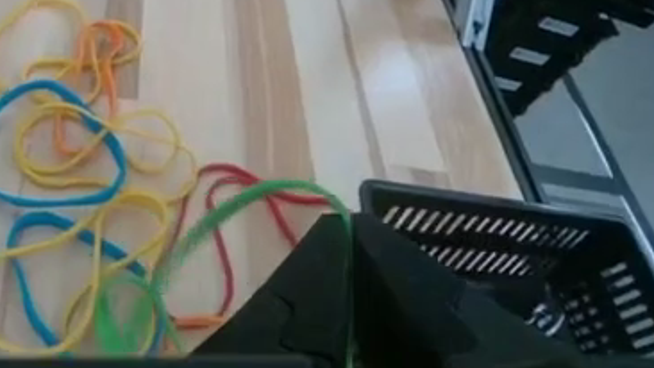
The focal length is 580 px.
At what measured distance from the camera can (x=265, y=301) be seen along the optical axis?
0.072 metres

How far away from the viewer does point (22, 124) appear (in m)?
0.234

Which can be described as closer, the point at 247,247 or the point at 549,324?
the point at 247,247

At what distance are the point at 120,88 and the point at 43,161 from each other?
0.182ft

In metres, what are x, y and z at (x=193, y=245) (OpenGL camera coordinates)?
(-0.056, -0.025, -0.242)

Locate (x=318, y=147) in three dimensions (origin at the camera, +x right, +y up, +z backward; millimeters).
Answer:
(-5, 20, -306)

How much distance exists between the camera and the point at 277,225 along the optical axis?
26.7 cm

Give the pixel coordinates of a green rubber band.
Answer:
(192, 233)

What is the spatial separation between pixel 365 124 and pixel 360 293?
248mm

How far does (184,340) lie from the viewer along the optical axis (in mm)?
220

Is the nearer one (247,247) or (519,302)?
(247,247)

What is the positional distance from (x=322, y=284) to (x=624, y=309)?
0.255 m

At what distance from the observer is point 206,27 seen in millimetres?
318

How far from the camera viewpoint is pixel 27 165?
8.91 inches

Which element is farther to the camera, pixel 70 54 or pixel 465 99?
pixel 465 99

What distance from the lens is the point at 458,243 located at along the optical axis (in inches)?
10.72

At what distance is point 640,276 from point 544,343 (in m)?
0.253

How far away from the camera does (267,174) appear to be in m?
0.280
